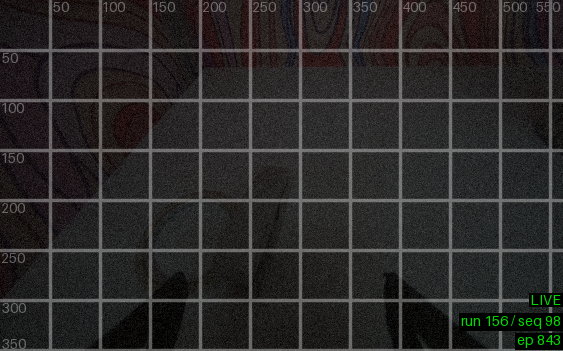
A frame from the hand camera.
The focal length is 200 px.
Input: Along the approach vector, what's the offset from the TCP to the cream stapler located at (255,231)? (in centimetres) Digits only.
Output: 4.5
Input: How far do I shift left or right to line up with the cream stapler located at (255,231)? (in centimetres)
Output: left 1.9
